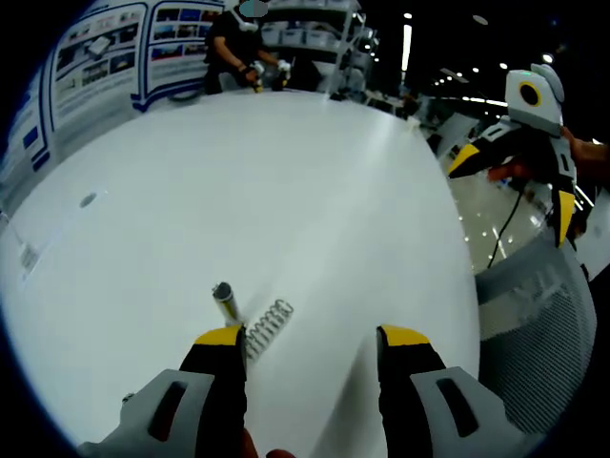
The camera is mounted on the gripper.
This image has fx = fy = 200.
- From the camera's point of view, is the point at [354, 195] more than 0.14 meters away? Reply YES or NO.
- YES.
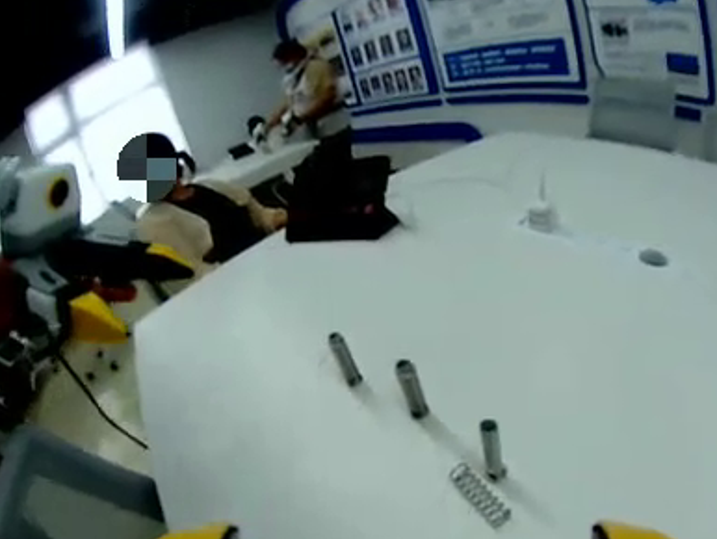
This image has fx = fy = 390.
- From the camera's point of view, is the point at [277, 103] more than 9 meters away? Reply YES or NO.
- NO.
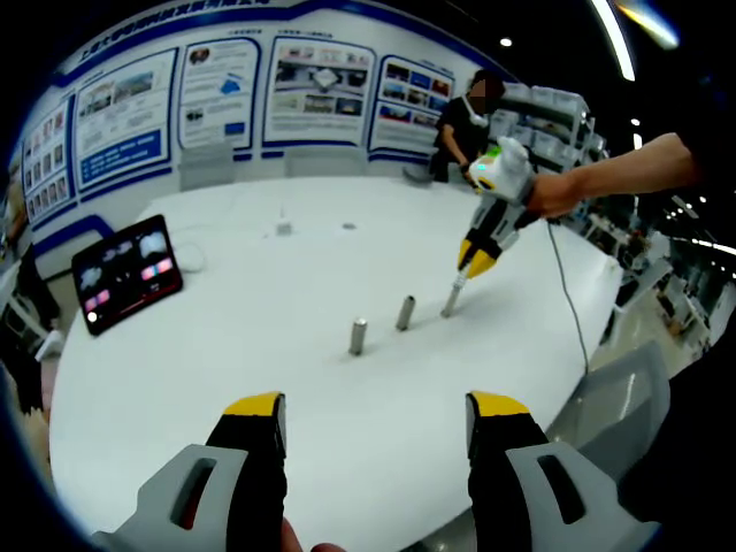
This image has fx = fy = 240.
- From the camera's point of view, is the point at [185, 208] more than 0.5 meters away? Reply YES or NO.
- YES.
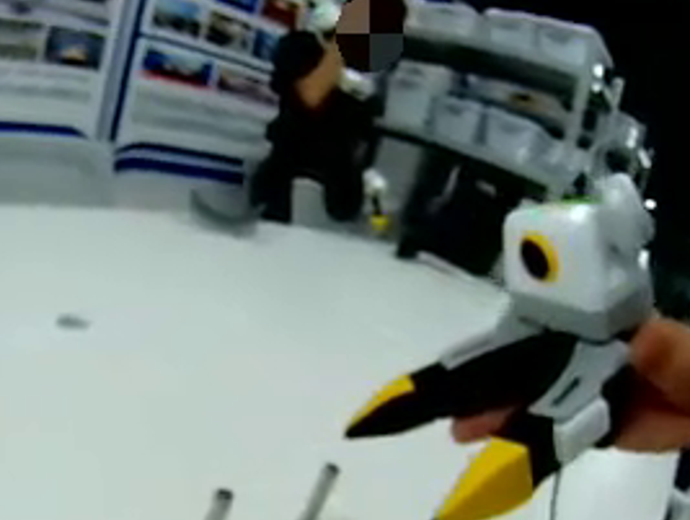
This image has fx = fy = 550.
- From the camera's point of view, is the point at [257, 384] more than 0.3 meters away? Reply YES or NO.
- YES.
